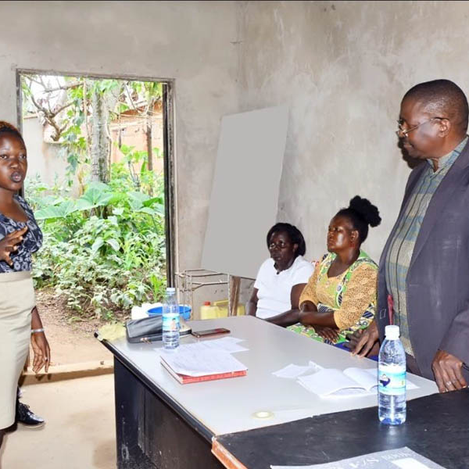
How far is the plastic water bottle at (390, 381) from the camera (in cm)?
139.1
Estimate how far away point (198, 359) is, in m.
1.965
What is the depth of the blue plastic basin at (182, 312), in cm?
279.5
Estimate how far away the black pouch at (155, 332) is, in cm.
237.9
